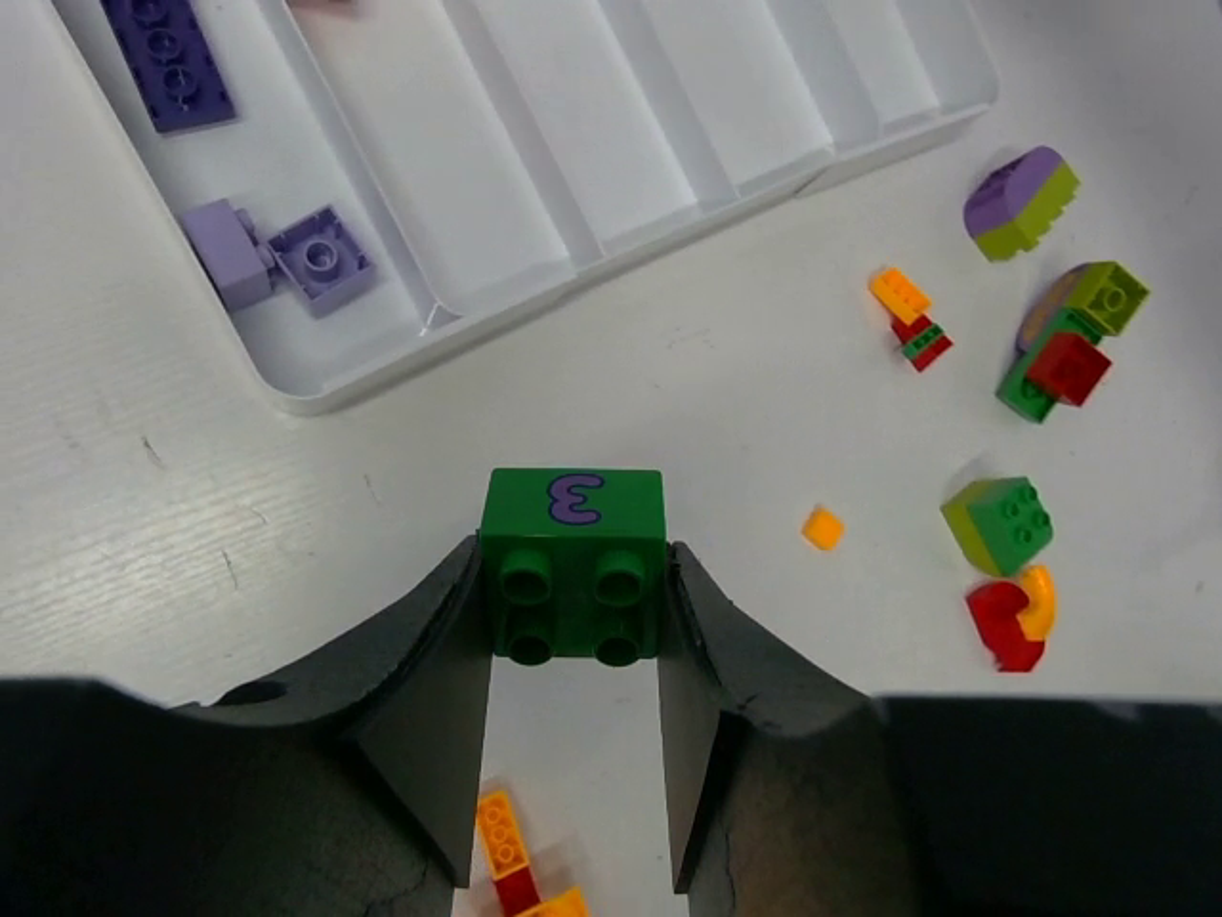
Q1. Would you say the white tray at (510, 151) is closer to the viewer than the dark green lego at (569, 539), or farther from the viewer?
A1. Farther.

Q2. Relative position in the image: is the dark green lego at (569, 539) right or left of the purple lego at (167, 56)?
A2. Right.

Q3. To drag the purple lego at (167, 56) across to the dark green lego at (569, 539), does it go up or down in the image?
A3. Down.

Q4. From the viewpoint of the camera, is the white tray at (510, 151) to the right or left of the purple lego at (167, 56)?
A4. Right.

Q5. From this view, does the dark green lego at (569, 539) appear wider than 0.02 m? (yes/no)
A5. Yes.

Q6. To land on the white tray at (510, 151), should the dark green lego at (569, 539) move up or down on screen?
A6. Up.

